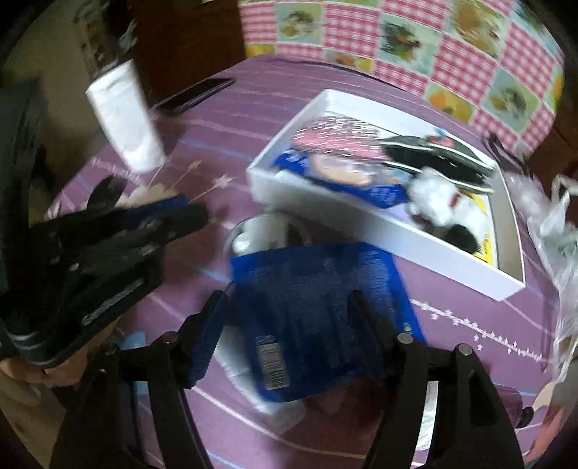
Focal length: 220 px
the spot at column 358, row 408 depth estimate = 110 mm
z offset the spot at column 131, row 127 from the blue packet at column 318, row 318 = 50 mm
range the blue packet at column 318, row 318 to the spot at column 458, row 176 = 181 mm
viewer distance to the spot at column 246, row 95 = 328 mm
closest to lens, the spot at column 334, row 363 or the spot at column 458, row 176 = the spot at column 334, row 363
